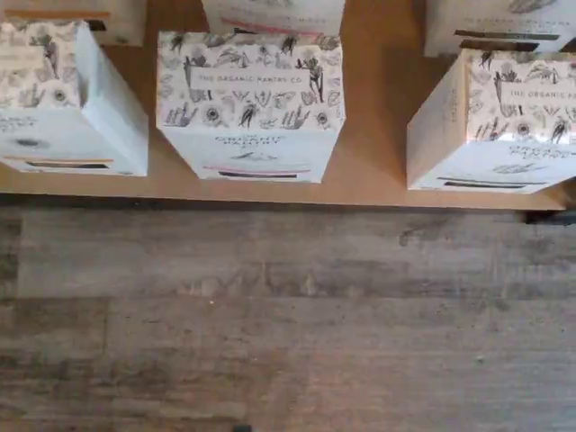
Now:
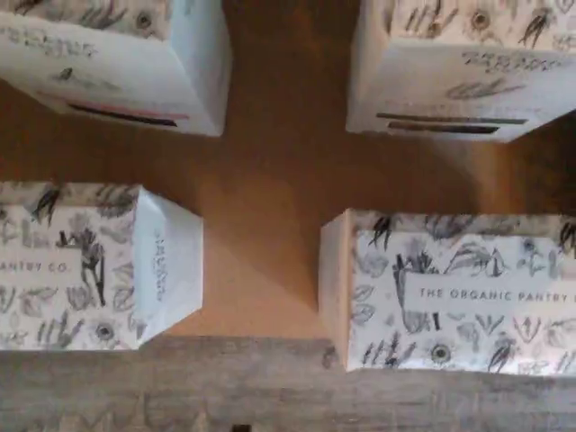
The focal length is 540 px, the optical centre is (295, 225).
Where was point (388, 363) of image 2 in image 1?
[491, 136]
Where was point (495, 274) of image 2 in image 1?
[554, 82]
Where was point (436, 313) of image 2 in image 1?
[520, 105]
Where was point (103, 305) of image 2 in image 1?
[321, 102]
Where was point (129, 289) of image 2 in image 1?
[337, 92]
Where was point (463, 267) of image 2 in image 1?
[536, 78]
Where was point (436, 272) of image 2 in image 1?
[519, 81]
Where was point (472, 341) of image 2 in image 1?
[542, 121]
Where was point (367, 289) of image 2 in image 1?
[478, 91]
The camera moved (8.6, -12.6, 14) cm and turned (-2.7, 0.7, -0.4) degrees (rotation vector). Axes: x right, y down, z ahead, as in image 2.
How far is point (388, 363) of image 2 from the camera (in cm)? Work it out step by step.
In image 1: (491, 136)
Lens distortion: small
With the camera's turn undone = (491, 136) rotated by (2.7, -0.7, 0.4) degrees = (486, 111)
Disparity in y = 111 - 363 = -252 px
Pixels from centre = 111 - 225 = -114 px
Depth = (focal length × move down - pixels from centre × move ahead) / disparity = (540 × (-12.6) - (-114) × 14) / (-252) = (-6804 - (-1596)) / (-252) = -5208 / (-252) = 20.7 cm
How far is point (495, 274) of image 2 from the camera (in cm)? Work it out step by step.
In image 1: (554, 82)
Lens distortion: small
With the camera's turn undone = (554, 82) rotated by (2.7, -0.7, 0.4) degrees = (550, 57)
Disparity in y = 57 - 274 = -217 px
Pixels from centre = 57 - 225 = -168 px
Depth = (focal length × move down - pixels from centre × move ahead) / disparity = (540 × (-12.6) - (-168) × 14) / (-217) = (-6804 - (-2352)) / (-217) = -4452 / (-217) = 20.5 cm
